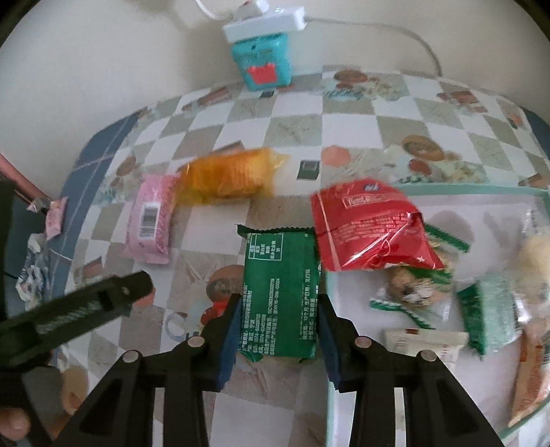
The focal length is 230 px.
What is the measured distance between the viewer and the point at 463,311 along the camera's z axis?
119 millimetres

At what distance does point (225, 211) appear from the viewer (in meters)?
0.217

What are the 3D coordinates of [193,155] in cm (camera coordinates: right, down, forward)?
(-10.6, -9.0, 27.1)

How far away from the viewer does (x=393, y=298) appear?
0.441 ft

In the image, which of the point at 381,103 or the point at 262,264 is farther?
the point at 381,103

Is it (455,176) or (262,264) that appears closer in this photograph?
(262,264)

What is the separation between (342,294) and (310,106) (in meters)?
0.232

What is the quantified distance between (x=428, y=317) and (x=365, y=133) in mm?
194

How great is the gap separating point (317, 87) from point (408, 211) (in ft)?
0.827

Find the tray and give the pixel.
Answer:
(474, 193)

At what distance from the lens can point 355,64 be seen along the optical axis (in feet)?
0.970

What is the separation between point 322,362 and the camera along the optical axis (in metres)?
0.138

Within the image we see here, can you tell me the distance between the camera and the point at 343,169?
207 millimetres

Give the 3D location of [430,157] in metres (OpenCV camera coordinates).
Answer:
(0.164, -0.073, 0.192)

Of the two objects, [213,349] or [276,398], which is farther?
[276,398]

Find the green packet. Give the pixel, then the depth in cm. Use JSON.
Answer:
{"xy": [279, 294], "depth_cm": 10.8}

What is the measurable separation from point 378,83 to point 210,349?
0.369 metres

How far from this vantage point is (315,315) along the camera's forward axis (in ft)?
0.331

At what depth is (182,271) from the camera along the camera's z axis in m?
0.199
